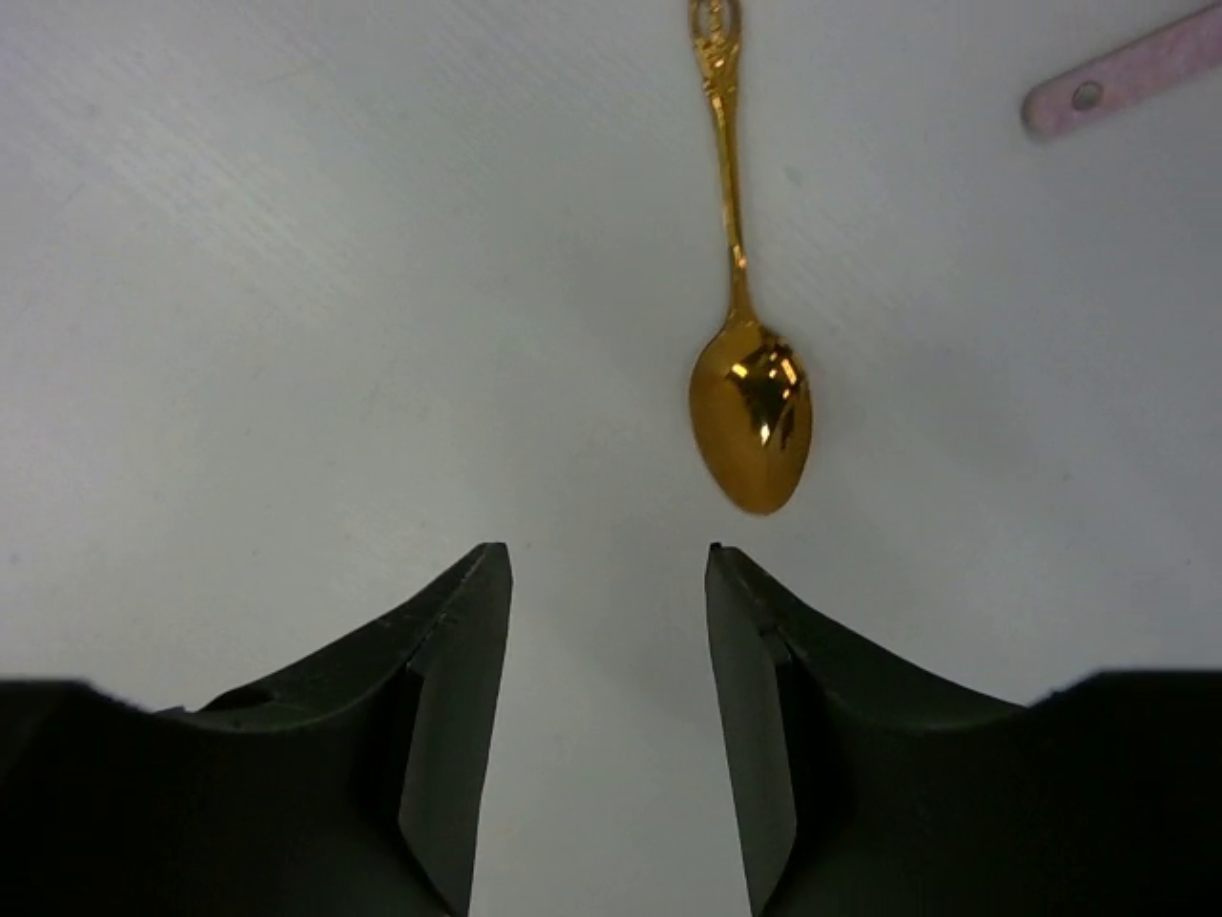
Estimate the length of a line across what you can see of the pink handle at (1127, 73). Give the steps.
Actual span ≈ 1.3 cm
Edges: (1117, 51), (1139, 99)
Apparent span = sqrt((1139 - 1117)^2 + (99 - 51)^2) = 53 px
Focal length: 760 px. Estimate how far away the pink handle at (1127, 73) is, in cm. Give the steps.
Depth = focal length * actual span / apparent span = 760 * 1.3 / 53 = 18.6 cm
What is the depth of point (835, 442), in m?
0.230
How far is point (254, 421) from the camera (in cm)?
24.0
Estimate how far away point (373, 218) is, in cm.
20.7
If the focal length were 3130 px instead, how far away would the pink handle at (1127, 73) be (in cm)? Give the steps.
Depth = focal length * actual span / apparent span = 3130 * 1.3 / 53 = 76.8 cm
